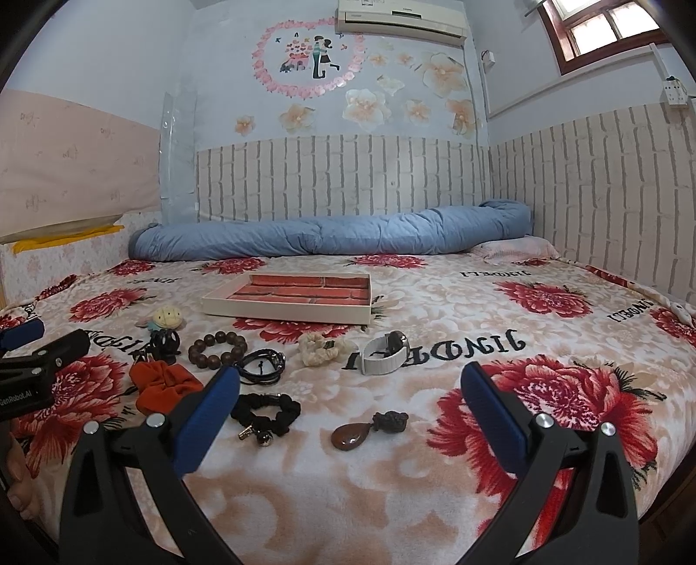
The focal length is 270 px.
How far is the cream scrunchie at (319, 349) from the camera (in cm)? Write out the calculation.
Actual size ≈ 7.3 cm
Edge pixels: (298, 350), (353, 350)
Size in pixels = 353 - 298 = 55 px
Depth = focal length × actual size / size in pixels = 270 × 7.3 / 55 = 35.8 cm
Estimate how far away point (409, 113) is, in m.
1.332
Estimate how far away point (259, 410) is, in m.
0.233
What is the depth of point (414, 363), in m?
0.337
